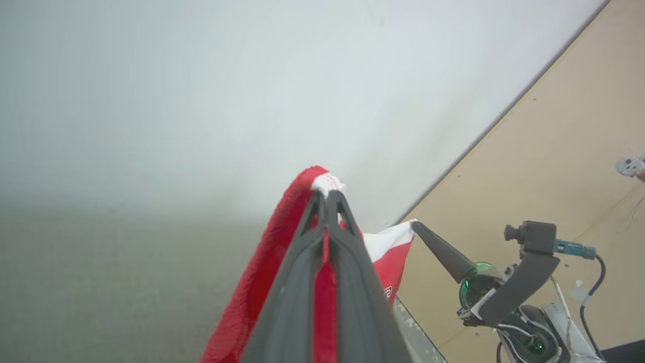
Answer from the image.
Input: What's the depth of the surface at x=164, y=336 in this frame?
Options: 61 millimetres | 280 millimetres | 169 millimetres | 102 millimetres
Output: 280 millimetres
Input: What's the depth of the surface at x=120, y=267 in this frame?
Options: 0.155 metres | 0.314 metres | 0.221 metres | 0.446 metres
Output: 0.314 metres
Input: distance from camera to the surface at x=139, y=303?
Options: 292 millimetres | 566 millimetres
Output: 292 millimetres
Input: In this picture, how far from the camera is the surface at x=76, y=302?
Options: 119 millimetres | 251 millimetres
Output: 251 millimetres
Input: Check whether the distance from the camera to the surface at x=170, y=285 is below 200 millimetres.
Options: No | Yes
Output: No
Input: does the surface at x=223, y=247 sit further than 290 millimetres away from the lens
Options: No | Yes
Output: Yes
